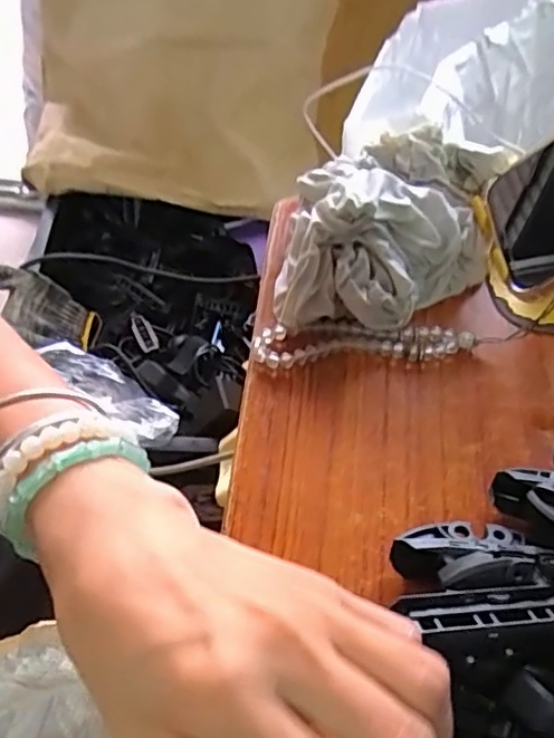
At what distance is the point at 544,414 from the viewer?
1.092 ft

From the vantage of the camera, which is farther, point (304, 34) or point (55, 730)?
point (304, 34)

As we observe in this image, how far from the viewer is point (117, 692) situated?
17.7cm

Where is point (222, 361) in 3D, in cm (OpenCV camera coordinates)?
(-5.8, -0.4, 75.4)

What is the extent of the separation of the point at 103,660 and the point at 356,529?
0.14 m

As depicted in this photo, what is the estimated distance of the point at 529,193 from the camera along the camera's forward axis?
1.240ft

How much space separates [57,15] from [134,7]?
12.0 centimetres

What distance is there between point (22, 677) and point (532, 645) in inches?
10.03

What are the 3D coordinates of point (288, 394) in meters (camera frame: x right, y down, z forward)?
(0.007, 0.015, 0.337)

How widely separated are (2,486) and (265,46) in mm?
811

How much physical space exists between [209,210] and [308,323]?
1.875 ft

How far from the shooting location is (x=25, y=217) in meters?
1.38

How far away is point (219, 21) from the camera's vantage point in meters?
0.93

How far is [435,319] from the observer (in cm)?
37.3

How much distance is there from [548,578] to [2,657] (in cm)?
25.6

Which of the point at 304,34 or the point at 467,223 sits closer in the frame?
the point at 467,223

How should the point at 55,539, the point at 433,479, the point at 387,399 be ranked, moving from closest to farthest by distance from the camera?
1. the point at 55,539
2. the point at 433,479
3. the point at 387,399

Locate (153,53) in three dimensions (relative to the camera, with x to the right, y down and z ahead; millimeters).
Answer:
(-153, -394, 923)

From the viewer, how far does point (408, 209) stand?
1.186ft

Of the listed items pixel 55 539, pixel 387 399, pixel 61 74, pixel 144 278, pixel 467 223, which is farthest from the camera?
pixel 61 74

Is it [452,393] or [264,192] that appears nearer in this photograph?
[452,393]

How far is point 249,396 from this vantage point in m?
0.34

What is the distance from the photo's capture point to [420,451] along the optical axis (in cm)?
31.7
